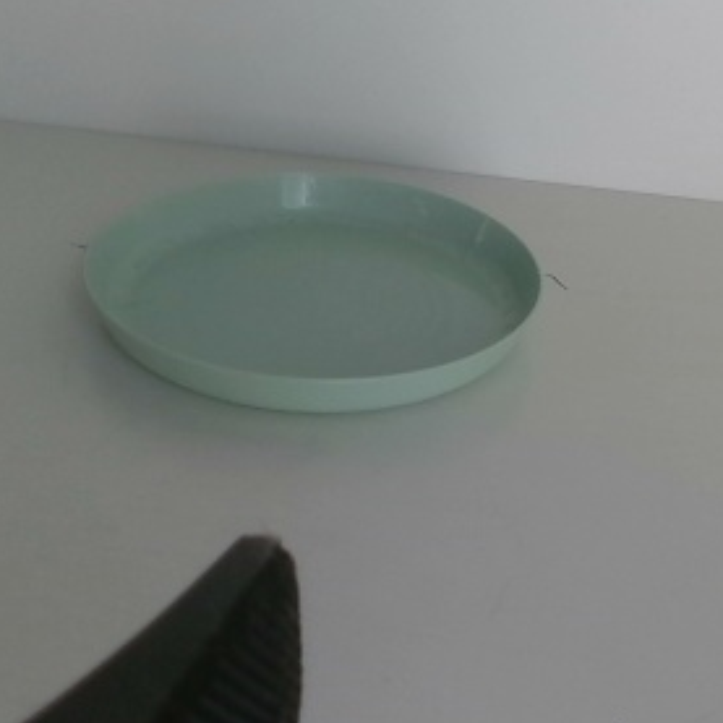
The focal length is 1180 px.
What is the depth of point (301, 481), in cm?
38.9
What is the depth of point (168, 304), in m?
0.476
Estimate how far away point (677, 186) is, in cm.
64.7
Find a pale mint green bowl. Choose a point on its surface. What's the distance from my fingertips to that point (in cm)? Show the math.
Where the fingertips would meet: pixel (551, 612), depth ≈ 11.9 cm
Pale mint green bowl: pixel (309, 291), depth ≈ 49.9 cm
Ahead = object depth − fingertip depth = 49.9 − 11.9 = 38.0 cm
Right of the fingertips ≈ -8.1 cm
Down from the fingertips ≈ -3.4 cm
Straight-line distance = √(ahead² + right² + down²) = √(38.0² + (-8.1)² + (-3.4)²) = 39.0 cm
